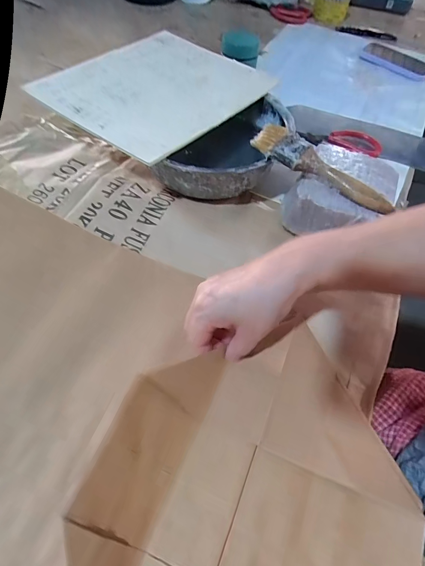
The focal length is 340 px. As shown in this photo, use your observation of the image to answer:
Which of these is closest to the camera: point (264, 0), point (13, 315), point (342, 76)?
point (13, 315)

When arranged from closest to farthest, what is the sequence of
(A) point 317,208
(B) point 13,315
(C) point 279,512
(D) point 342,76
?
(C) point 279,512
(B) point 13,315
(A) point 317,208
(D) point 342,76

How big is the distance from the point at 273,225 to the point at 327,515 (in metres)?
0.318

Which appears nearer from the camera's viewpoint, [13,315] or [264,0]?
[13,315]

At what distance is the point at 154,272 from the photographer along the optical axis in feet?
1.303

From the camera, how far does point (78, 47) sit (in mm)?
759

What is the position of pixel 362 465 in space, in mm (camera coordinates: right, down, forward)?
(121, 147, 273)

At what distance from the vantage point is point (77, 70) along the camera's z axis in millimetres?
502

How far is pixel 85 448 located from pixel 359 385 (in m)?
0.260

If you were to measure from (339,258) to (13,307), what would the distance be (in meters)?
0.323

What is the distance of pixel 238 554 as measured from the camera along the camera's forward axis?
243 millimetres

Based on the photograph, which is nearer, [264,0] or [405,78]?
[405,78]

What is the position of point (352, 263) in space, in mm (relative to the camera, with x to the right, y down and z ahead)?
(110, -16, 267)

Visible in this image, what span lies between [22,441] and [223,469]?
167 mm

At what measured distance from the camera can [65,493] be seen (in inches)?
10.31

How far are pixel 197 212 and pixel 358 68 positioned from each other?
0.620 metres

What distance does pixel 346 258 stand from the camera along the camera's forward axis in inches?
10.52

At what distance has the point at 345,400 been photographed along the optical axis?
31.4cm

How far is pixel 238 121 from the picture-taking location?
0.529m

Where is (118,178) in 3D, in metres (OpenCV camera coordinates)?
(-0.132, -0.147, 0.475)

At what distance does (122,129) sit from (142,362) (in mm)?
281

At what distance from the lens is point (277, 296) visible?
0.875ft

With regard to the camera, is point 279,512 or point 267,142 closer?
point 279,512
